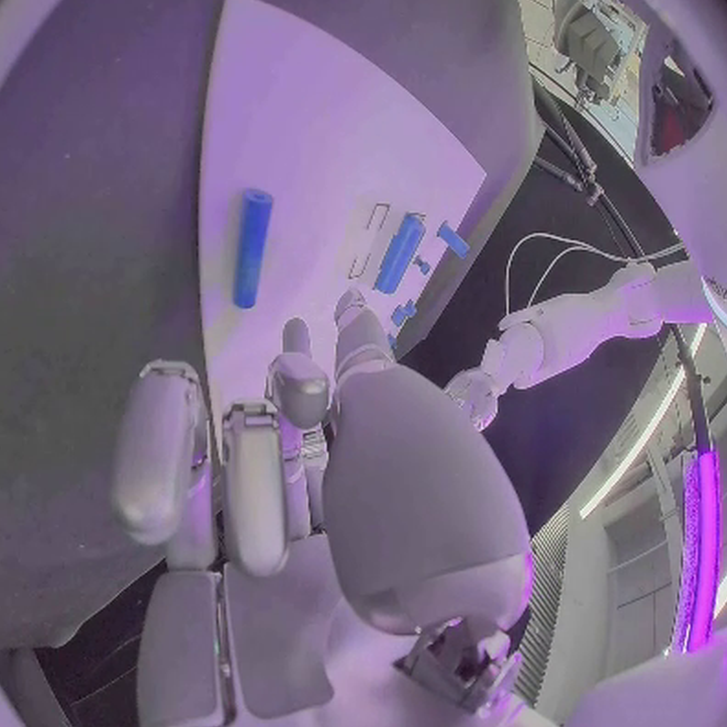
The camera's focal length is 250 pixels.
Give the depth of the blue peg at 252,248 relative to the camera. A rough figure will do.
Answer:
11 centimetres
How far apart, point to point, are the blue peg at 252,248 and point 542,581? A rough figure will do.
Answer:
196 centimetres
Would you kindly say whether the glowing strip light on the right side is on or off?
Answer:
On
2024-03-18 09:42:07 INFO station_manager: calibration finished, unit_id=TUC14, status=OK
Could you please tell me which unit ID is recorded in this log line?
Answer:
The unit ID recorded in the log line is TUC14.
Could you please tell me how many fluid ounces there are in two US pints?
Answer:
There are 32 US fluid ounces in two US pints.
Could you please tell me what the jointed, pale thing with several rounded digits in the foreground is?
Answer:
A robotic hand
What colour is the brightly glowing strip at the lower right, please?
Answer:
Purple
